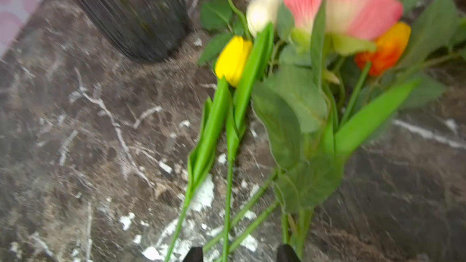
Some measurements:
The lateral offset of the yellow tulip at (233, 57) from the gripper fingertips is 0.4 centimeters left.
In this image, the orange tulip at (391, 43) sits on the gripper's right.
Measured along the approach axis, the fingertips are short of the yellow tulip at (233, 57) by 15.0 centimeters.
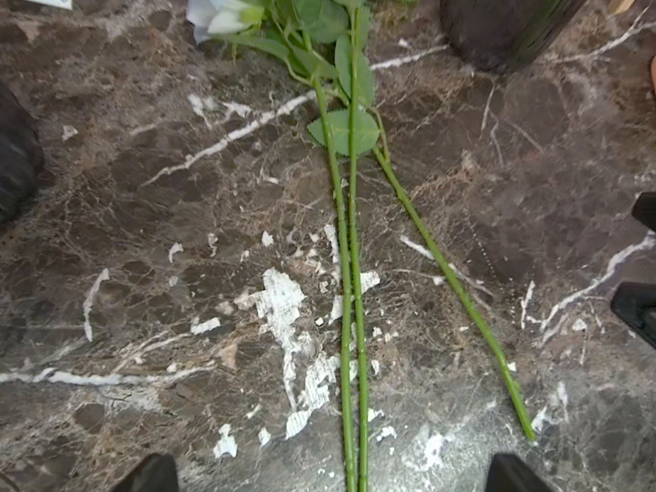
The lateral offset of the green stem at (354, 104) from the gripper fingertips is 1.8 centimeters right.
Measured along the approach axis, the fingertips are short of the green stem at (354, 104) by 25.7 centimeters.
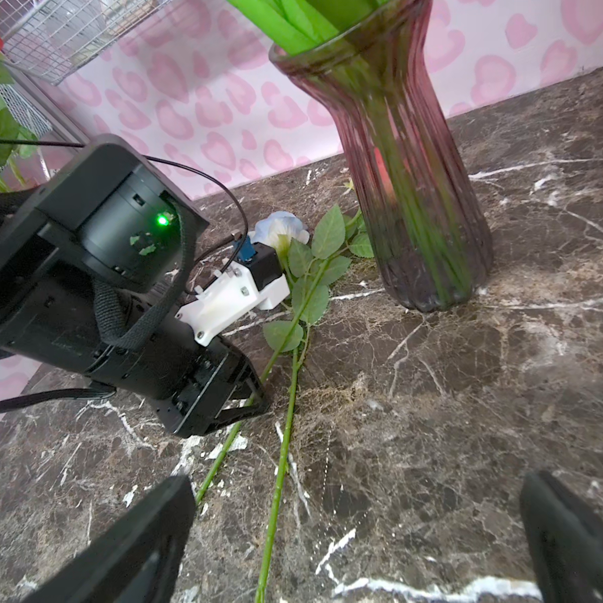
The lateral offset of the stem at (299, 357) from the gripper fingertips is 5.6 centimeters left.
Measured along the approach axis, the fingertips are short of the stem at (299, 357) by 23.1 centimeters.
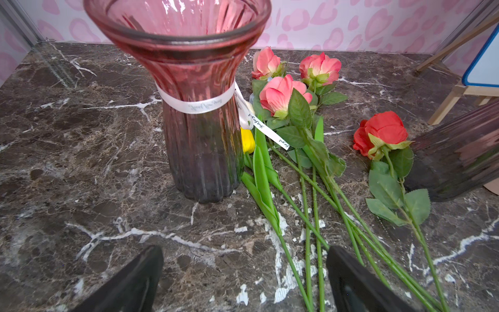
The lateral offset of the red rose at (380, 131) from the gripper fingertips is 23.5 centimeters right.
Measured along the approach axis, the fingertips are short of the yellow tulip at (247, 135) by 20.5 centimeters.
